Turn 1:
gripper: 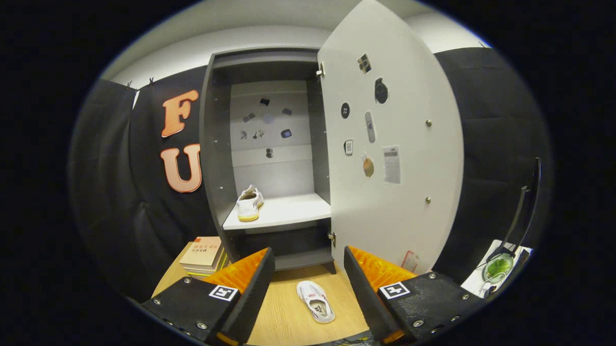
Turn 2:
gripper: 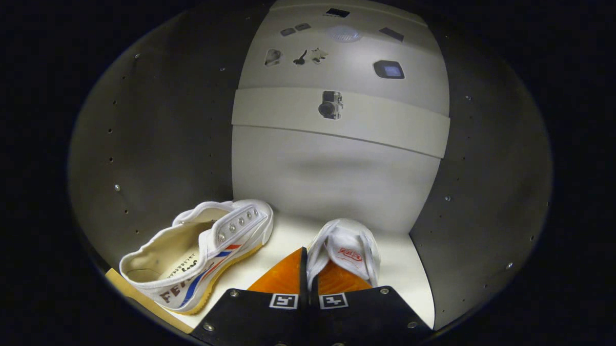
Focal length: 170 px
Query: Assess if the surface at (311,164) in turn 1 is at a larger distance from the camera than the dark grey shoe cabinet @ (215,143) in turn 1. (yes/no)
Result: yes
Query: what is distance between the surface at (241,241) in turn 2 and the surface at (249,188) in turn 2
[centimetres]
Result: Looks like 17.1 cm.
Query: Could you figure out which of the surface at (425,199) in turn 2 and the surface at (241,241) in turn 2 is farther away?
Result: The surface at (425,199) in turn 2 is more distant.
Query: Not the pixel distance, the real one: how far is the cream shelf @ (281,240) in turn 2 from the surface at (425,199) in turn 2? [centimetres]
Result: Close to 24.4 cm.
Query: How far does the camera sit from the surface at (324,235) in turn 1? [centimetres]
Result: About 64.9 cm.
